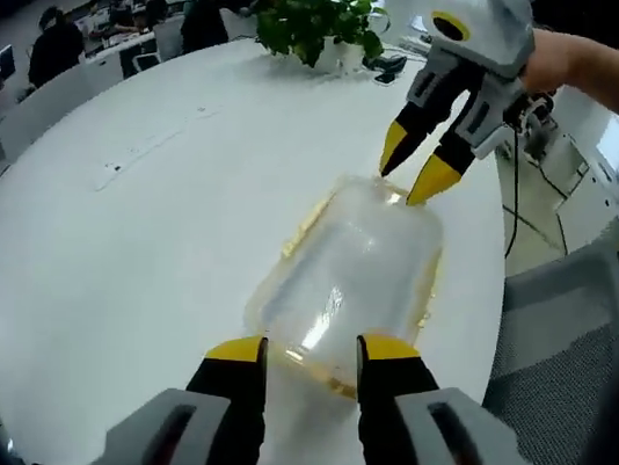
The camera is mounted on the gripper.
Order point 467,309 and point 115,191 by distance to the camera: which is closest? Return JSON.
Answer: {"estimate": "point 467,309"}
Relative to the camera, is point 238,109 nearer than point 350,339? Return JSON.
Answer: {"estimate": false}
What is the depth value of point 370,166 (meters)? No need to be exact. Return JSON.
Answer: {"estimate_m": 0.36}
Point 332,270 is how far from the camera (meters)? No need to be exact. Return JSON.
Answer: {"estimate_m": 0.25}
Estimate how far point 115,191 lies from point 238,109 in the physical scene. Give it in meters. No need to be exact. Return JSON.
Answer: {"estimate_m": 0.28}
